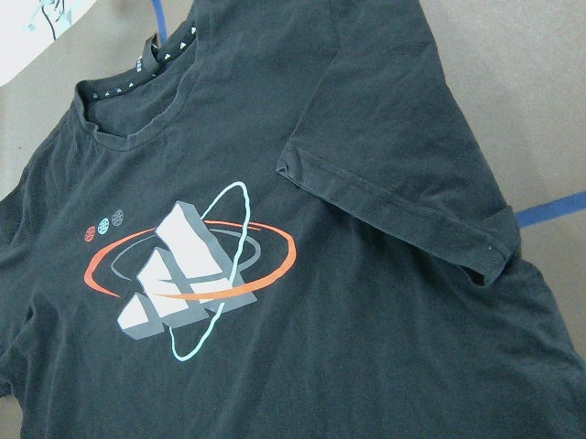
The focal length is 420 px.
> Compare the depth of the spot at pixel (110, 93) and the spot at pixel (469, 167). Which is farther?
the spot at pixel (110, 93)
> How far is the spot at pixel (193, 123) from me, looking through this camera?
40.0 cm
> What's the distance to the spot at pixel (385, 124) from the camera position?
29.0 cm
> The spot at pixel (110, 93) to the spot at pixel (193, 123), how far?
14.4 cm
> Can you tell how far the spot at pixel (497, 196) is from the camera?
24.7 cm
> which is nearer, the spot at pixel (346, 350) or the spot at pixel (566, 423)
the spot at pixel (566, 423)
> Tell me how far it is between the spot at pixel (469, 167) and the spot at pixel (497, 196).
2.3 cm
